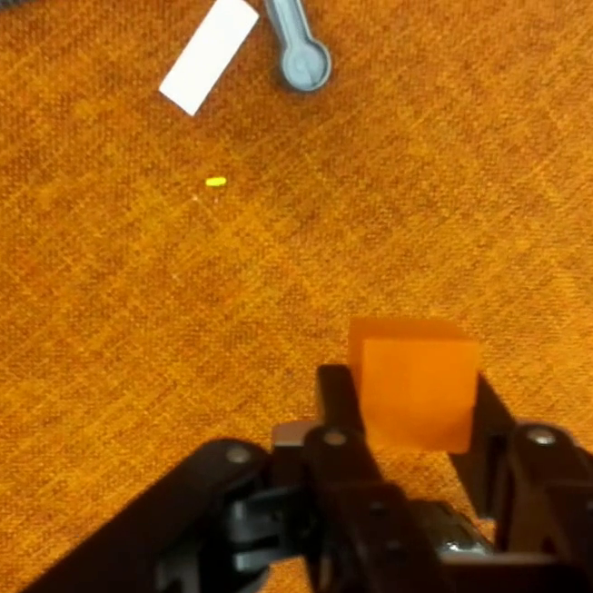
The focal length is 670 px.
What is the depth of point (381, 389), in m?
0.145
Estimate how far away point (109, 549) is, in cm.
9.5
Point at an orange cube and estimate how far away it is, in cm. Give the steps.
Position in the image: (413, 357)
Edges: (411, 445), (415, 319)
Size in pixels = √((415 − 411)² + (445 − 319)²) = 126 px
True size ≈ 2.9 cm
Distance = focal length × true size / size in pixels = 670 × 2.9 / 126 = 15.4 cm
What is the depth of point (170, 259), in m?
0.221
